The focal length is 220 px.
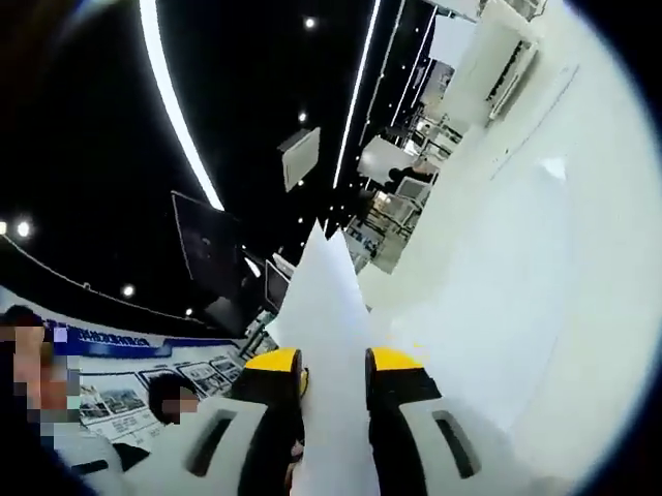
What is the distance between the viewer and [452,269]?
0.274 meters

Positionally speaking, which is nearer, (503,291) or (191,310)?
(503,291)

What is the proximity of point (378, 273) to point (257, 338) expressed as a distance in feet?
13.953

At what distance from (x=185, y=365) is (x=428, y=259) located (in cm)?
317.4

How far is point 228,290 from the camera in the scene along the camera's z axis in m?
1.012

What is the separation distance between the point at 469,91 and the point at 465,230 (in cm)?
41.4

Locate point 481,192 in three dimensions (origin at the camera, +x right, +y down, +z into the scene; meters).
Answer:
(0.256, -0.100, 0.300)

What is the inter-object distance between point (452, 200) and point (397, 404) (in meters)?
0.511

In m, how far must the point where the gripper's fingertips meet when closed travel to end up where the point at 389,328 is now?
0.281

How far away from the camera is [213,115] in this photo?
5.867 ft

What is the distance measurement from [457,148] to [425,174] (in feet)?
6.602

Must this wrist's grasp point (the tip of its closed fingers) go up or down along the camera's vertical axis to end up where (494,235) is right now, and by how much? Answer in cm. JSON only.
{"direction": "up", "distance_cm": 7.4}

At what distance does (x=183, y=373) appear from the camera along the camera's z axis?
1.913 metres

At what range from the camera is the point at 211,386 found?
214.6 cm

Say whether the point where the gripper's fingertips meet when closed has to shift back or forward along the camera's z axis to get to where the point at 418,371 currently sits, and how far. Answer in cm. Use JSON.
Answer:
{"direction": "back", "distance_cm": 4.4}

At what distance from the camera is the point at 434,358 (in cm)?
18.2

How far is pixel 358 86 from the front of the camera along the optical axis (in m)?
3.283

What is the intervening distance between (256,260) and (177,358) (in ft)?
8.379

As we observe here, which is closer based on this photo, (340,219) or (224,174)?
(224,174)

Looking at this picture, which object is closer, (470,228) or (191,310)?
(470,228)

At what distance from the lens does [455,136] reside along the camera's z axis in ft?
13.450

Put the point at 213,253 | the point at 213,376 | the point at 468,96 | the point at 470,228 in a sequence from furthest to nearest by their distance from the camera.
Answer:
the point at 213,376 > the point at 213,253 > the point at 468,96 > the point at 470,228

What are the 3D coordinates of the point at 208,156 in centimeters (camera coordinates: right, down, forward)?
(-147.1, -112.4, 211.7)

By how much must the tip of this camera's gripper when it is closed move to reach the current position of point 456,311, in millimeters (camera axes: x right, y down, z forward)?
(123, 10, 74)

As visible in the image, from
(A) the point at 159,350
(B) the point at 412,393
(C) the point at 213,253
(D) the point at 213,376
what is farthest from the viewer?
(D) the point at 213,376

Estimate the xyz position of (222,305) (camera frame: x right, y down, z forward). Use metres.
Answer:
(-0.859, 0.430, 1.527)

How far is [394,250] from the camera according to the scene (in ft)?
16.217
